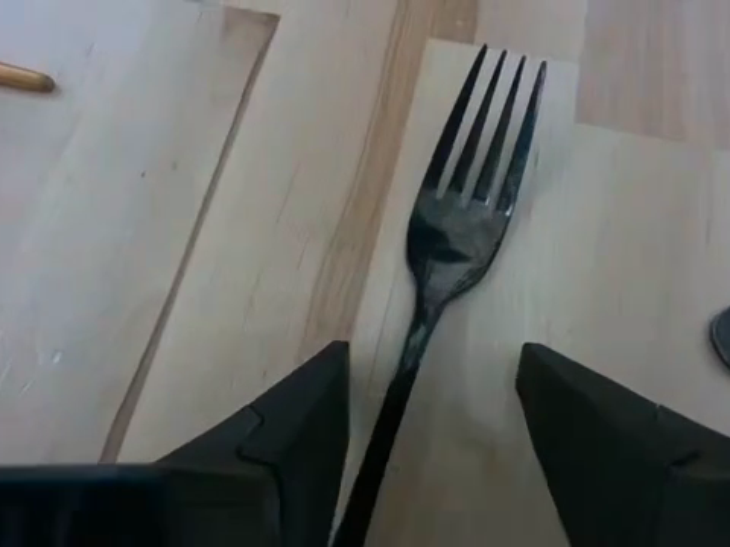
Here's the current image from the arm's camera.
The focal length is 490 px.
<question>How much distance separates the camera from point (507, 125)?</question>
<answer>4.7 inches</answer>
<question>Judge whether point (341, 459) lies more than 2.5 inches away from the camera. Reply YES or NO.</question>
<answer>YES</answer>
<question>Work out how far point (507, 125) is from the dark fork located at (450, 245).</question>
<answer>1.4 inches</answer>
